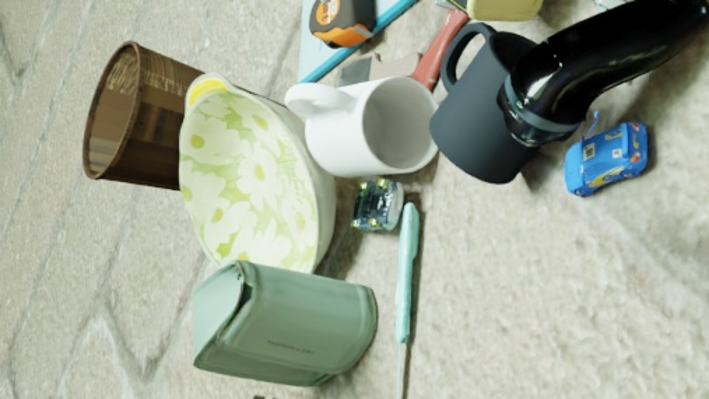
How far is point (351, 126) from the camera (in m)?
0.968
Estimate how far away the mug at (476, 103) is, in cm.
87.5
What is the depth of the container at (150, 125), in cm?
121.7
